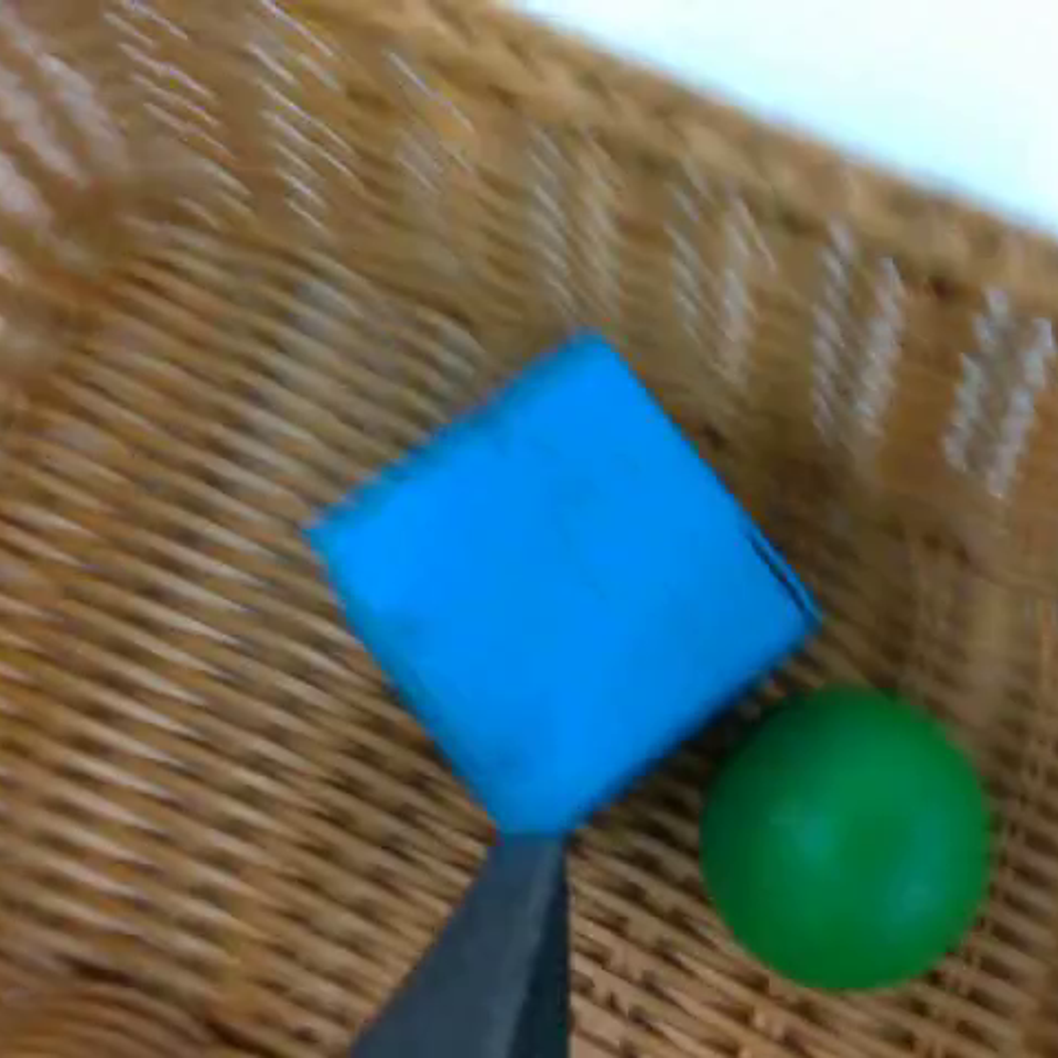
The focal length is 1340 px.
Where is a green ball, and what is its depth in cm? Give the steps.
Position in the image: (845, 825)
Edges: (756, 954), (944, 732)
Apparent size = √((944 − 756)² + (954 − 732)²) = 291 px
Real size ≈ 4.8 cm
Distance = focal length × real size ÷ apparent size = 1340 × 4.8 ÷ 291 = 22.1 cm
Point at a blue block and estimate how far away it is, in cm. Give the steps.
Position in the image: (563, 589)
Edges: (443, 430), (676, 741)
Apparent size = √((676 − 443)² + (741 − 430)²) = 389 px
Real size ≈ 6.0 cm
Distance = focal length × real size ÷ apparent size = 1340 × 6.0 ÷ 389 = 20.7 cm
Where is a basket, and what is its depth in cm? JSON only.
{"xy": [243, 236], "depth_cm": 27.2}
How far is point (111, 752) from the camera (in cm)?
24.3
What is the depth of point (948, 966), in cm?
24.2
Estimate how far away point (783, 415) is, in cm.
25.0
